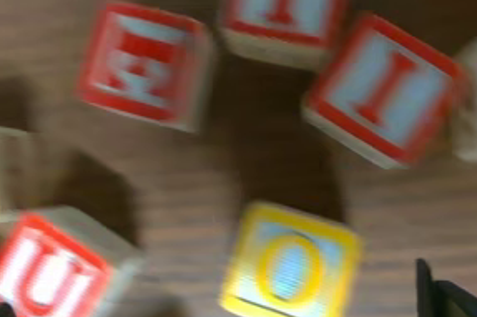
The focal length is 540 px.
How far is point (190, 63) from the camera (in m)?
0.150
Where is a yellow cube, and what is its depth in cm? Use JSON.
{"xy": [291, 268], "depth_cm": 14.1}
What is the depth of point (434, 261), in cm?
16.3
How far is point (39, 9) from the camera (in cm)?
19.1
